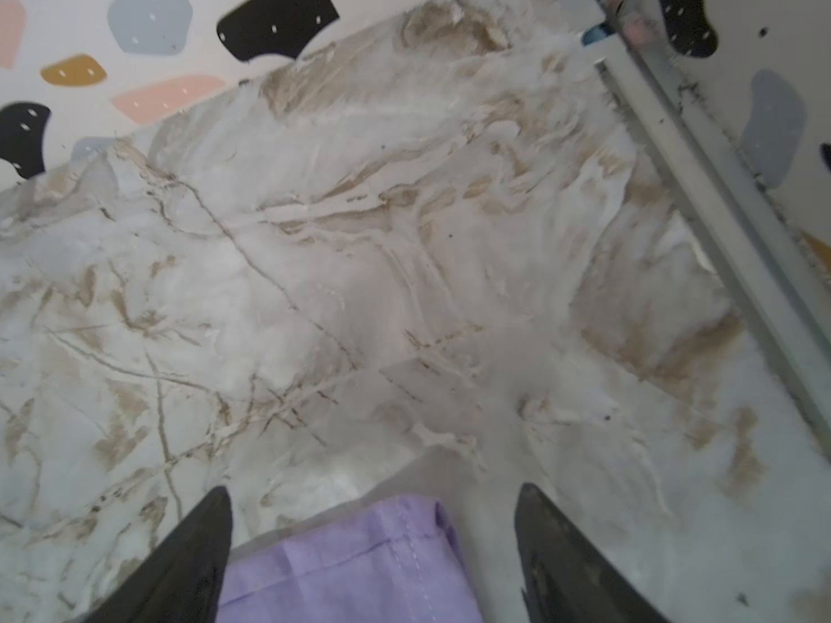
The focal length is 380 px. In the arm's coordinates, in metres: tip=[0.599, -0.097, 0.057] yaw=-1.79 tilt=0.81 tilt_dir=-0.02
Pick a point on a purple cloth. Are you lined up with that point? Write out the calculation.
Purple cloth: at (369, 572)
Spot straight below the gripper: (390, 485)
Error right in the image ≈ -0.007 m
Error up in the image ≈ -0.023 m
Image right, in the arm's axes = (cos(yaw), sin(yaw)) = (cos(-1.79), sin(-1.79)) = (-0.217, -0.976)
Image up, in the arm's axes = (-sin(yaw), cos(yaw)) = (0.976, -0.217)
Move = error right · image right + error up · image up = -0.007 · (-0.217, -0.976) + (-0.023) · (0.976, -0.217) = (-0.021, 0.012) m
Goal = tip + move = (0.599, -0.097) + (-0.021, 0.012) = (0.578, -0.085) m
Length of the move = √((-0.021)² + 0.012²) = 0.024 m
Lined up (within 0.02 m)? 0.024 ≥ 0.02, so no
